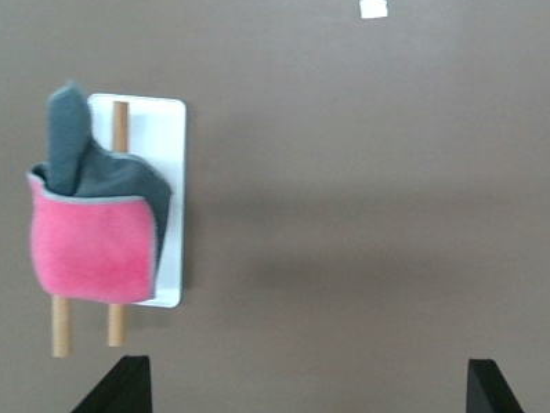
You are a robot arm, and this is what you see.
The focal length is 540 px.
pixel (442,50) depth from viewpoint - 53.6 centimetres
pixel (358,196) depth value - 58.5 centimetres
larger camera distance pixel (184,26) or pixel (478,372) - Pixel (184,26)
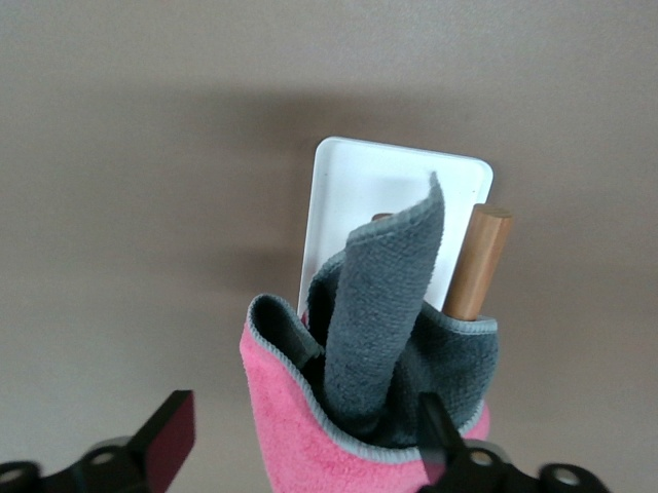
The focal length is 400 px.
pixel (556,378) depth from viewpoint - 30.2 centimetres
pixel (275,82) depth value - 21.7 centimetres
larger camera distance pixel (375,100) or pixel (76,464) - Pixel (375,100)
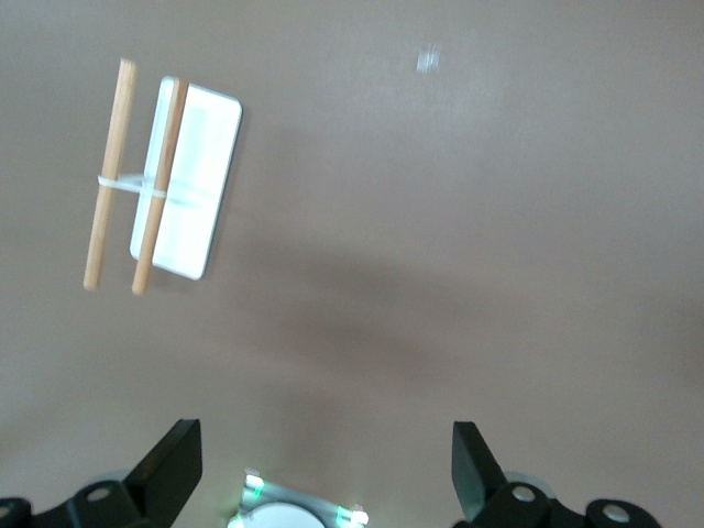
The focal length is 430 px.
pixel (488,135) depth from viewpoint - 50.0 centimetres
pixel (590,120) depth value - 48.4 centimetres
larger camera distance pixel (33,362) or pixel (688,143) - Pixel (33,362)
